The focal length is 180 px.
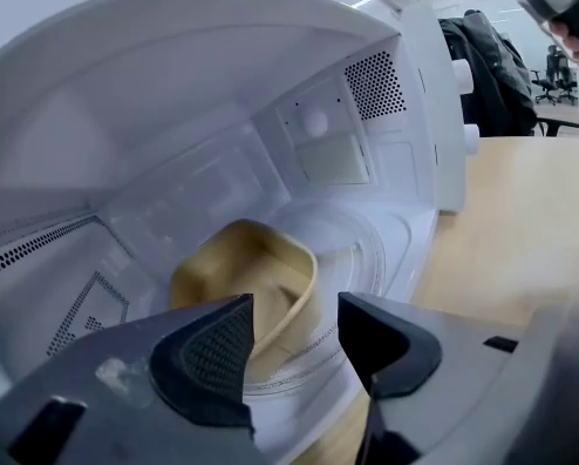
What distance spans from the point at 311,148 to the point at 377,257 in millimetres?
162

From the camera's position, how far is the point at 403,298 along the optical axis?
0.121m

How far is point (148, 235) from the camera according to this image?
8.22 inches

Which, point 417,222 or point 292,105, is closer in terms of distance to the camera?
point 417,222

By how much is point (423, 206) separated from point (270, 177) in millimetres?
245

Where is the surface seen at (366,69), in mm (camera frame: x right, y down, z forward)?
(68, -141, 110)

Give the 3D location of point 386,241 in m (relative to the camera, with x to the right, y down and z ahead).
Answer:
(0.094, 0.010, 0.160)

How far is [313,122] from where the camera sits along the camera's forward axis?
18.9 cm

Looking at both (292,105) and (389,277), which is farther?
(292,105)

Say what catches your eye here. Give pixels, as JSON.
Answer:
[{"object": "glass turntable", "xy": [351, 253]}, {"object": "tan container", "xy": [249, 271]}]

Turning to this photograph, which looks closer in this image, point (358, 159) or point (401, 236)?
point (401, 236)

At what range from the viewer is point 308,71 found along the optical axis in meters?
0.140

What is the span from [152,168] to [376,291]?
29.4 centimetres

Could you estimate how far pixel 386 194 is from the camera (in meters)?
0.189

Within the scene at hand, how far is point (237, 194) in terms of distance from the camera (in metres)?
0.286

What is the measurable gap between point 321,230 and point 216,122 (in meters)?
0.224

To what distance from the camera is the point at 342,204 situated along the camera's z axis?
0.765 ft

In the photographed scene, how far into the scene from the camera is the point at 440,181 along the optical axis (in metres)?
0.161
